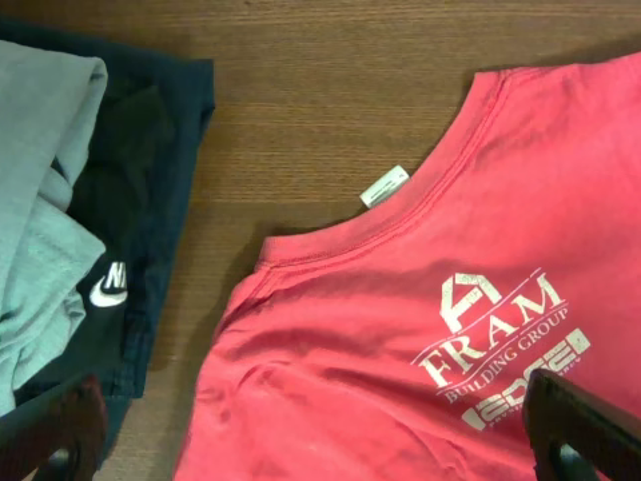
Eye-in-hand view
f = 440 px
jaw alignment to the navy garment at pixel (180, 78): Left by 7.5 centimetres, then up by 4.8 centimetres
left/right shift for the small white tag: Right by 4.9 centimetres
fingertips to the small white tag along approach axis: 20.2 centimetres
the logo at pixel (104, 299) distance along gripper axis: 12.6 centimetres
lateral move to align with the logo at pixel (104, 299): Left by 11.5 centimetres
the navy garment at pixel (180, 78) ahead of fingertips along the approach axis: 18.5 centimetres
